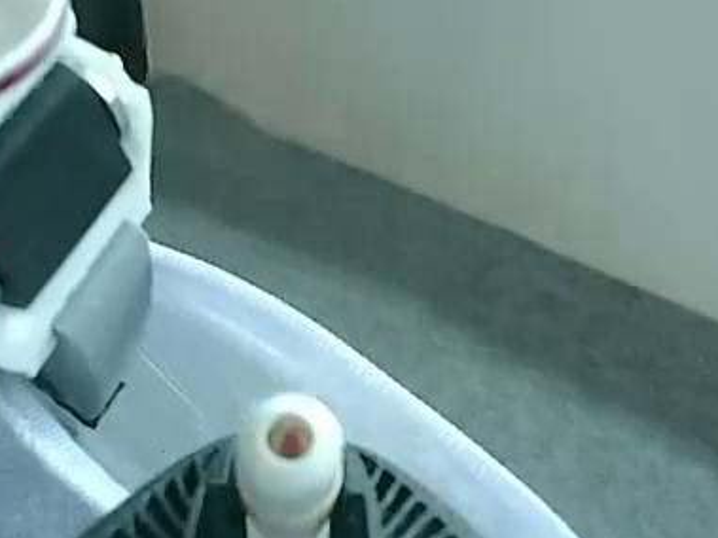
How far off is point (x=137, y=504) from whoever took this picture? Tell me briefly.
Somewhere near 10.8 centimeters.
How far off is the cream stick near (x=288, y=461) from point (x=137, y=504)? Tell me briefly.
About 2.1 centimeters apart.
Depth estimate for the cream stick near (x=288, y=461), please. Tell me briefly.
Maybe 11.6 centimeters.
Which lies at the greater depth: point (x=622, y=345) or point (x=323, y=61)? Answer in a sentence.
Point (x=323, y=61) is further.
